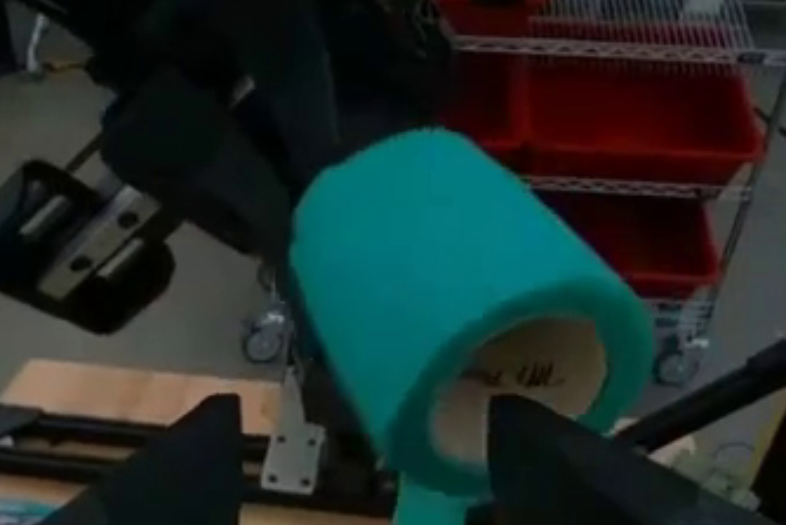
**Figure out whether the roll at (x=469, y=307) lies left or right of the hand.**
right

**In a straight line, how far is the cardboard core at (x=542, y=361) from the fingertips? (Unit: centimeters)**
approximately 3.2 centimeters

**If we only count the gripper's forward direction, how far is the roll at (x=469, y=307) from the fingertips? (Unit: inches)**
approximately 0.2 inches

